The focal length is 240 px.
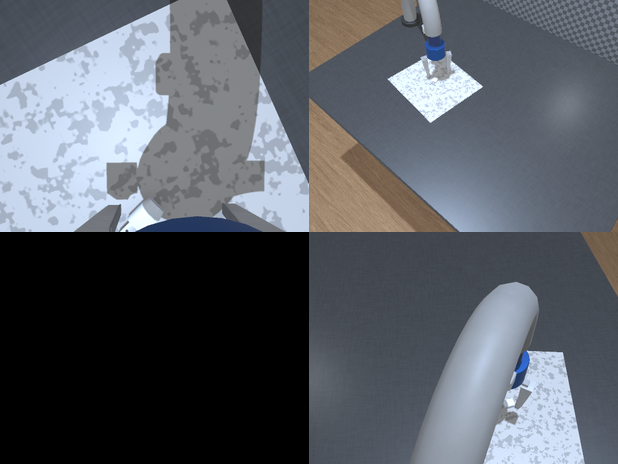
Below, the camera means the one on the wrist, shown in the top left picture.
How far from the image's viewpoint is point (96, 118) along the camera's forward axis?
0.177 m

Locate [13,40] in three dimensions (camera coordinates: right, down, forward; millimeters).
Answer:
(-103, -55, 176)

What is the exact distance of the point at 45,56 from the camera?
177 mm

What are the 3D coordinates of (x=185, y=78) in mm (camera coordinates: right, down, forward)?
(23, -28, 177)

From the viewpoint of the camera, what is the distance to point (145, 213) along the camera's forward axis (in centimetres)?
16.9

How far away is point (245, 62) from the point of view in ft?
0.579

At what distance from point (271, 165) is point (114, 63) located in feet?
0.457

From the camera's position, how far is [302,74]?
17.8 cm

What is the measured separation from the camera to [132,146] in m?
0.177

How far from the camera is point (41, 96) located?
176 millimetres

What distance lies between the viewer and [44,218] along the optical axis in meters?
0.178

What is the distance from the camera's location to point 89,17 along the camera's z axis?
0.578 feet

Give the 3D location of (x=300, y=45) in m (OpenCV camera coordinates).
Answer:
(0.108, -0.052, 0.177)

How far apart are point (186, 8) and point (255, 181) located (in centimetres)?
13.8

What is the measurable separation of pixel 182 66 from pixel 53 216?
0.486 feet

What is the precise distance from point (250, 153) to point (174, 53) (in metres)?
0.094

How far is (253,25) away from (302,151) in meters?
0.101
